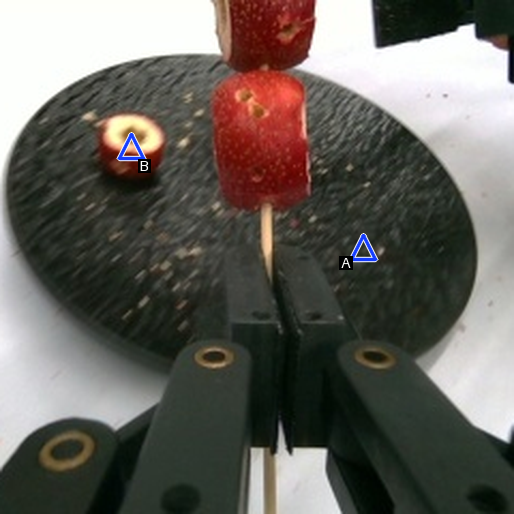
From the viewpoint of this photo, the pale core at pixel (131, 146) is 20.3cm away.
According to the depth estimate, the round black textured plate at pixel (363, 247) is 20.9cm from the camera.
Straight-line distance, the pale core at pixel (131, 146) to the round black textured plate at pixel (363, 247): 11.2cm.
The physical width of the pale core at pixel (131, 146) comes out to 2.8cm.
